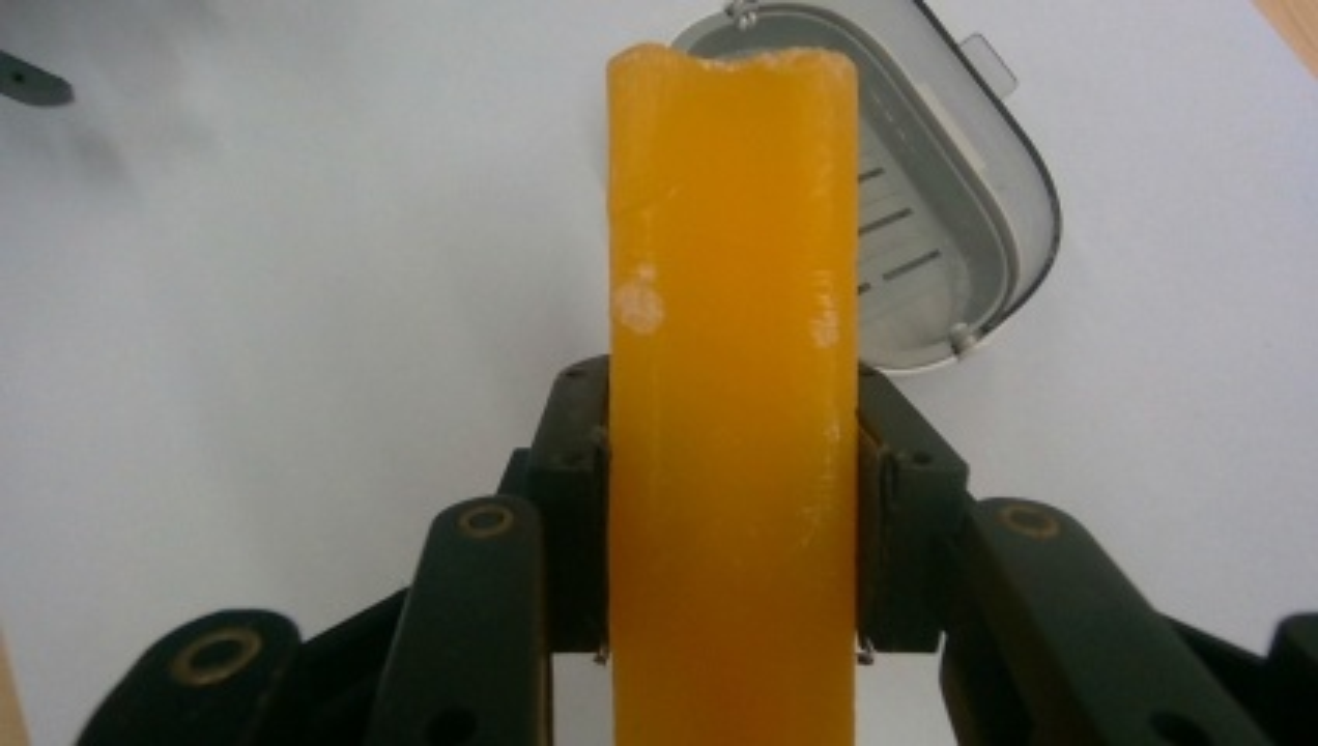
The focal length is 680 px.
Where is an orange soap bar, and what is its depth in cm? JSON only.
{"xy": [728, 132], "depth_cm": 7.9}
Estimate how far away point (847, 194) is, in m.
0.080
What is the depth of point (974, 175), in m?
0.204
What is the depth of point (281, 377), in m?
0.232
